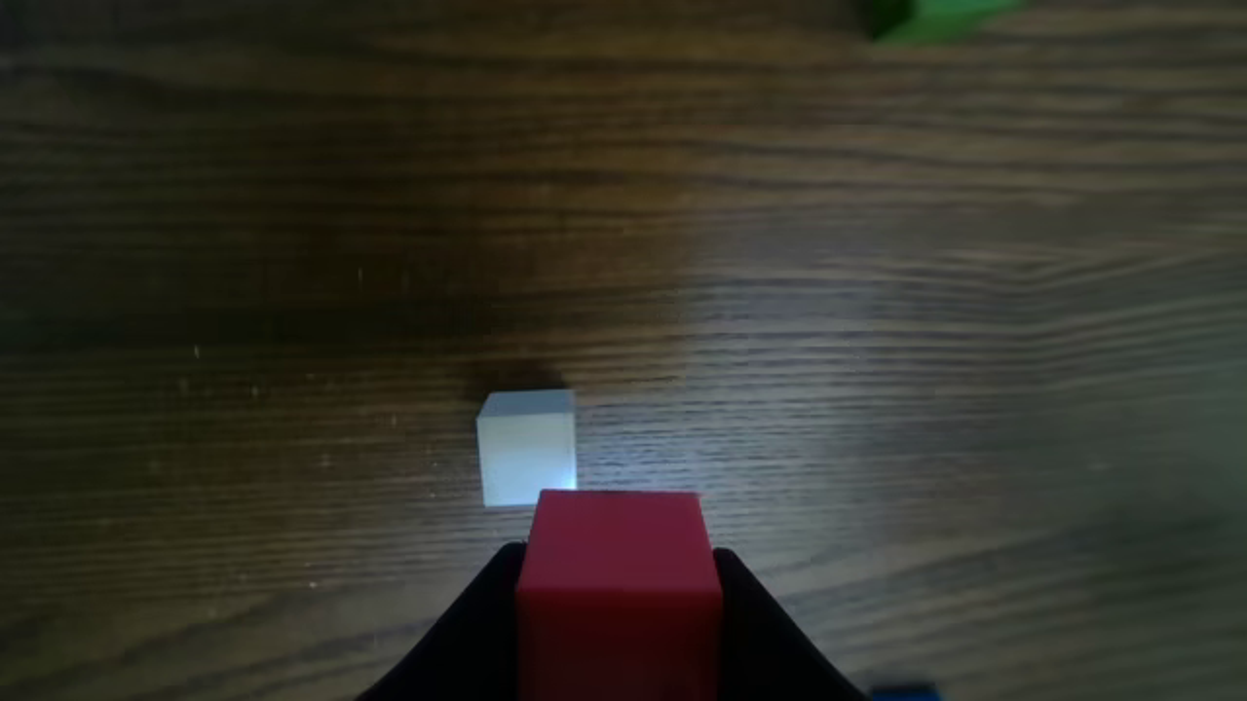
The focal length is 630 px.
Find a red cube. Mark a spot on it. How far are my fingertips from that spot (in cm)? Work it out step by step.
Where the fingertips would meet: at (611, 585), depth ≈ 9.6 cm
Red cube: at (616, 594), depth ≈ 7.6 cm
Ahead = object depth - fingertip depth = 7.6 - 9.6 = -2.0 cm
Right of the fingertips ≈ 0.1 cm
Down from the fingertips ≈ -0.6 cm
Straight-line distance = √(ahead² + right² + down²) = √((-2.0)² + 0.1² + (-0.6)²) = 2.1 cm
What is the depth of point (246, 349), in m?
0.186
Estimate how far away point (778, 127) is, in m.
0.186
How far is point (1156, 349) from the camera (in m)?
0.204
